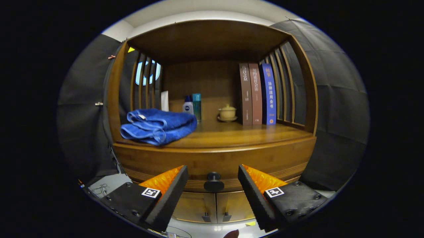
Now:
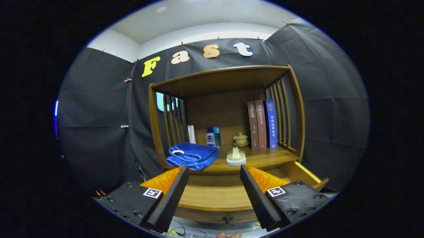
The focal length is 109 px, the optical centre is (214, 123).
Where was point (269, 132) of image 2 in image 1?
[267, 101]
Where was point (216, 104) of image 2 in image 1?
[200, 71]
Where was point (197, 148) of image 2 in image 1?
[166, 114]
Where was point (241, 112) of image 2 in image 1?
[229, 82]
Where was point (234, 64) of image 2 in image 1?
hidden
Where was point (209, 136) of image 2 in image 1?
[186, 106]
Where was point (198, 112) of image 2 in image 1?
[177, 79]
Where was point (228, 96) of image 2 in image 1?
[214, 64]
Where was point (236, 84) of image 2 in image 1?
[227, 45]
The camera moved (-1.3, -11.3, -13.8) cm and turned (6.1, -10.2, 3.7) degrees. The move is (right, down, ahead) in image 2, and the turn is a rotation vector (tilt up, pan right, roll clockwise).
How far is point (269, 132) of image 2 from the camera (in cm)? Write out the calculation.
In image 1: (267, 101)
Lens distortion: too large to triangulate
Depth ≈ 45.9 cm
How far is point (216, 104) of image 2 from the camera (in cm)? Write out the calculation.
In image 1: (200, 71)
Lens distortion: too large to triangulate
Depth ≈ 66.8 cm
